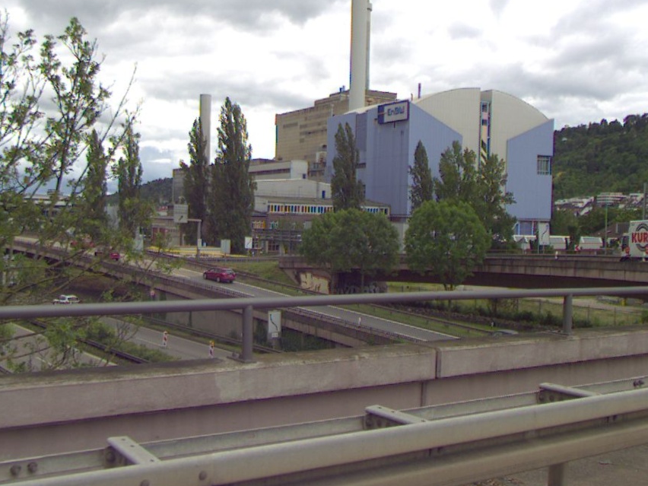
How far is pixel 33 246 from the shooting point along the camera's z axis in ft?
34.8

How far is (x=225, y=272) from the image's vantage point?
76.8 m

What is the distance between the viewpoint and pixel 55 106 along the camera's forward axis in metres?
11.3

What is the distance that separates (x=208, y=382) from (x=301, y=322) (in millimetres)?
12946

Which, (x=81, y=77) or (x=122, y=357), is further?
(x=122, y=357)

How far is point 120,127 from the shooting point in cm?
1140

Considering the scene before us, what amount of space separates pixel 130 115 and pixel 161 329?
50.0 metres

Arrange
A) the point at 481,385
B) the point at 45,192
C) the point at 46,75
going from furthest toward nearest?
1. the point at 45,192
2. the point at 46,75
3. the point at 481,385

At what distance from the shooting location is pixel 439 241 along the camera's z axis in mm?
68762

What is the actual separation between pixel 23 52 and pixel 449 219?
2192 inches

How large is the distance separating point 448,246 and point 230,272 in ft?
79.6

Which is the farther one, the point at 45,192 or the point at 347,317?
the point at 347,317

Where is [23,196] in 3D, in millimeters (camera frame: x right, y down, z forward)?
(-4897, -722, 11704)

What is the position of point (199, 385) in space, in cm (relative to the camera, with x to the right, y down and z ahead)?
(-742, 811, 4385)

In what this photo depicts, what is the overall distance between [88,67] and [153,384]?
3649 centimetres

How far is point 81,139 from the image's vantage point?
10591 millimetres

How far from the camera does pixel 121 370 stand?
4843cm

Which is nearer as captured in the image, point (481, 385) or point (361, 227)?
point (481, 385)

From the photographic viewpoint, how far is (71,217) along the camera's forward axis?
10983 mm

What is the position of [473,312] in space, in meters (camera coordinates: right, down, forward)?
(14.53, 6.71, 77.03)

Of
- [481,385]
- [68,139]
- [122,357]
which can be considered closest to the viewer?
[481,385]

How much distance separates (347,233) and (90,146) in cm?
5853

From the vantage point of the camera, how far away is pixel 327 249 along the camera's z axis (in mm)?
71093
